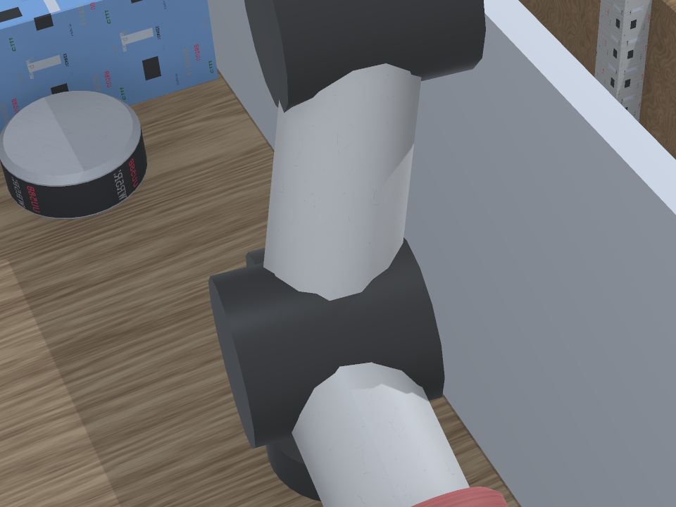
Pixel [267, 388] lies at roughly 48.0 centimeters from the camera.
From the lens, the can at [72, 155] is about 88.8 centimeters away.
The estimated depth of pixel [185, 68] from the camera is 97.0 centimeters.
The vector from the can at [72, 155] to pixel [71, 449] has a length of 19.2 centimeters.
